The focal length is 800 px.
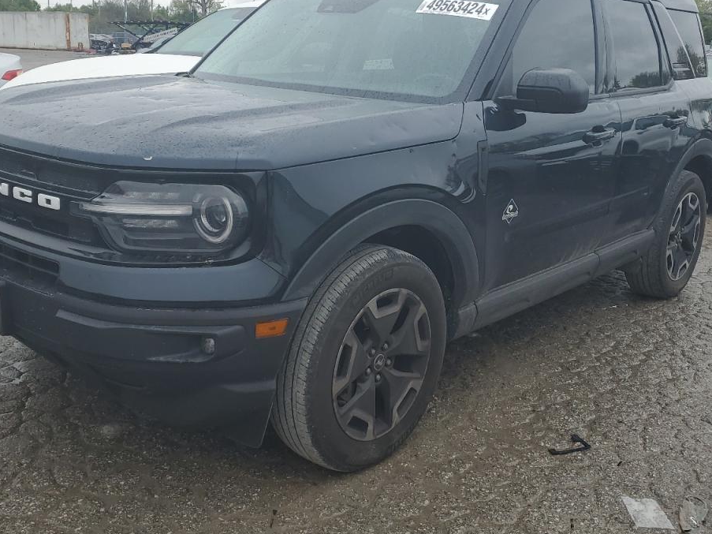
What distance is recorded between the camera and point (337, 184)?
251 centimetres

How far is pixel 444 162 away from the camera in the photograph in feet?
9.53

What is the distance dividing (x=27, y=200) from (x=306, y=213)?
36.3 inches

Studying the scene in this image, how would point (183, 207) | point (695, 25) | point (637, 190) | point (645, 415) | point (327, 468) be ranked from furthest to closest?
point (695, 25) → point (637, 190) → point (645, 415) → point (327, 468) → point (183, 207)

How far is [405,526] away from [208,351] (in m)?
0.90

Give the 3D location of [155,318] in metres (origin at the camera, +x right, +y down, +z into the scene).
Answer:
(-0.58, 0.15, 2.27)

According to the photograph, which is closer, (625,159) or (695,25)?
(625,159)

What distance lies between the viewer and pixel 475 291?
3209mm

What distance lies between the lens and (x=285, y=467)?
9.56ft

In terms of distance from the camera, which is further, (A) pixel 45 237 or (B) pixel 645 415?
(B) pixel 645 415

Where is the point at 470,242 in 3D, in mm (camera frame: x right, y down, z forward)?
(433, -93, 3063)

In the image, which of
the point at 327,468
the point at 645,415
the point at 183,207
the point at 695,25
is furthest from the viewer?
the point at 695,25

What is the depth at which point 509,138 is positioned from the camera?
3199 mm

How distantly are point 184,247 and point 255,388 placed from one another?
1.58 feet

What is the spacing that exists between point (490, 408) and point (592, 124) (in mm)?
1375

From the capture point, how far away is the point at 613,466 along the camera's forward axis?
3101 mm

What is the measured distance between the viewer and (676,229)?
194 inches

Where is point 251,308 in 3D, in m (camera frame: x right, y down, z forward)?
(-0.31, 0.12, 2.34)

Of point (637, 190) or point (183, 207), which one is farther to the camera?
point (637, 190)

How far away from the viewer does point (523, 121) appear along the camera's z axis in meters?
3.27

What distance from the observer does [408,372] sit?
9.73 feet

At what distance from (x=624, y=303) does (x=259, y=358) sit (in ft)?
11.0

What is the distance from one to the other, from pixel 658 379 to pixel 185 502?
2419mm
